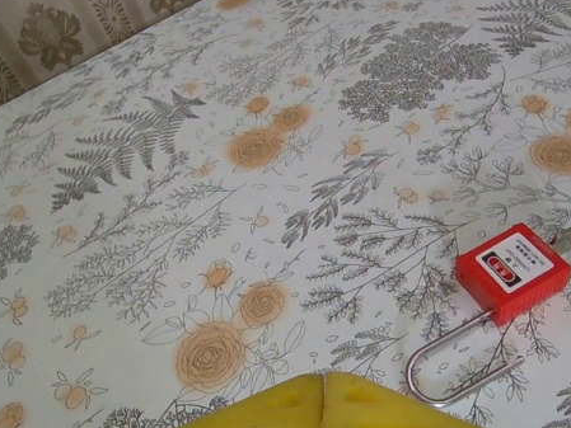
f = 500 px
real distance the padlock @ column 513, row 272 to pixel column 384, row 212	9.4 cm
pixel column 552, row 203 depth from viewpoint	29.8 cm
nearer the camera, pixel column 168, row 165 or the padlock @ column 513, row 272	The padlock @ column 513, row 272
